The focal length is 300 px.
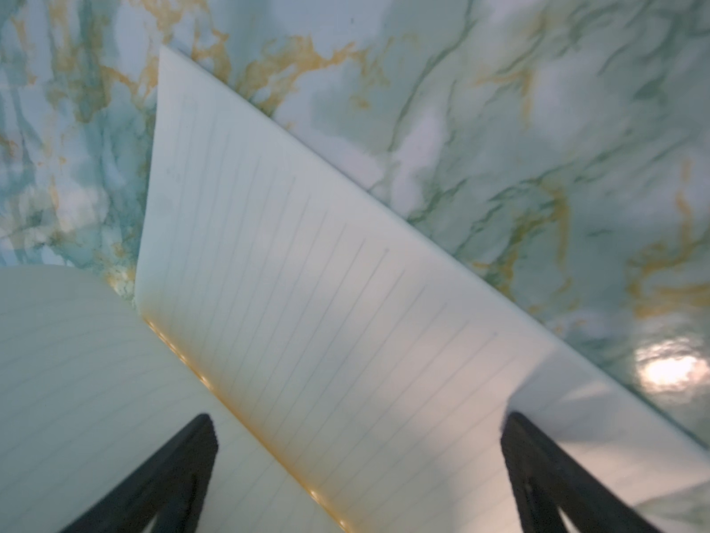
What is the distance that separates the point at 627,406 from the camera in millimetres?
86

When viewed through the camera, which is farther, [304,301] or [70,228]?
[70,228]

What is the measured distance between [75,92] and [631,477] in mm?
278

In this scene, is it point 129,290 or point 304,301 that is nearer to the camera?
point 304,301

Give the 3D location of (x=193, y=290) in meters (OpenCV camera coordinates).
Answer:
(-0.080, 0.011, 0.145)

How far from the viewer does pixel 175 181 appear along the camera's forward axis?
0.441ft

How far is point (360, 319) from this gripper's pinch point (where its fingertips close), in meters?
0.036

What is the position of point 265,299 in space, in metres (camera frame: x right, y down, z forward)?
(-0.038, 0.013, 0.127)

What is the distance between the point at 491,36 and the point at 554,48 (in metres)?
0.015

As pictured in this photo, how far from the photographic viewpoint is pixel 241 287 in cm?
13.1

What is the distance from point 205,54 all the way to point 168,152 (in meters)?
0.044

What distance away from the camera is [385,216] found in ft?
0.324

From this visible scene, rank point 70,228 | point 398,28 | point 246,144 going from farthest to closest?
point 70,228
point 246,144
point 398,28

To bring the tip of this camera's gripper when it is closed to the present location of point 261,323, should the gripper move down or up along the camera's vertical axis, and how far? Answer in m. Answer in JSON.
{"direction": "up", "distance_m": 0.026}

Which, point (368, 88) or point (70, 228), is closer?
point (368, 88)

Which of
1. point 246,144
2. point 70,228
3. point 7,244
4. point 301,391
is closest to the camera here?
point 246,144

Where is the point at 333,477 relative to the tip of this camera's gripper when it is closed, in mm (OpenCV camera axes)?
(-9, 47, 51)

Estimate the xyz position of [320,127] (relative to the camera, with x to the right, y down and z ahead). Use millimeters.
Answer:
(-12, -44, 99)

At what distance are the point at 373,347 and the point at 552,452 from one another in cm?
5.9

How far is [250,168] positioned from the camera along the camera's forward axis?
0.114 meters

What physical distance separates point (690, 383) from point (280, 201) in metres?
0.130

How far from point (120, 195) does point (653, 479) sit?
24.7 centimetres

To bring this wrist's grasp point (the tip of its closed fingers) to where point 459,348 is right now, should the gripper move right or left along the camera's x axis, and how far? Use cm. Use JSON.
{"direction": "right", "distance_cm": 3.7}

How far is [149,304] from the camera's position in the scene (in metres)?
0.170

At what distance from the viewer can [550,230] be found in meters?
0.081

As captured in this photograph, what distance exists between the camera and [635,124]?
6.9 cm

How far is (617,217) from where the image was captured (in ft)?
0.246
